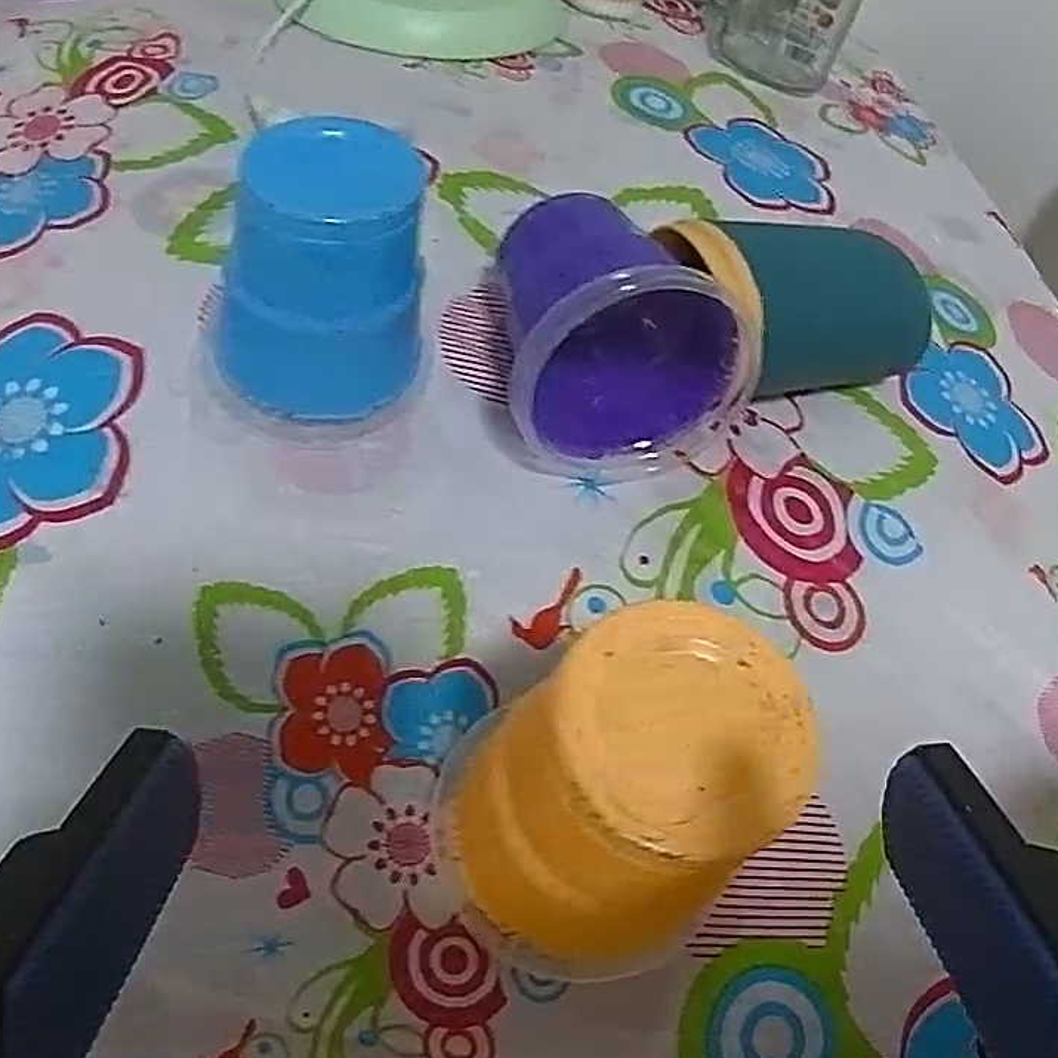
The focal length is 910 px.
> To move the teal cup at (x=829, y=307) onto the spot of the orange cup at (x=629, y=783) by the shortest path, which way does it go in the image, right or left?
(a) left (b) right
(a) left
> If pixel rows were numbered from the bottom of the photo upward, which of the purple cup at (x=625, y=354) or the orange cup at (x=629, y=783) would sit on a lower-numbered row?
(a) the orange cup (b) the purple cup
(a) the orange cup
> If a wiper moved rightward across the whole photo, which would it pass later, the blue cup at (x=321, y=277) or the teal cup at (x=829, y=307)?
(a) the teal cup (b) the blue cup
(a) the teal cup
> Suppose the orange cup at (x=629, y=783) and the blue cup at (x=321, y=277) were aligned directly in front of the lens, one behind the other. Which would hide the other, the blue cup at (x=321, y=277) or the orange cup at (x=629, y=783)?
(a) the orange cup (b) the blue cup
(a) the orange cup
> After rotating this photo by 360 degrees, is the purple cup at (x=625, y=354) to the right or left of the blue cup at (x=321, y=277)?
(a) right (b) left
(a) right
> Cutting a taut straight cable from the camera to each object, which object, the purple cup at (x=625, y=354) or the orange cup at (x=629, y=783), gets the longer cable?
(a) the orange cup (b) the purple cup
(b) the purple cup
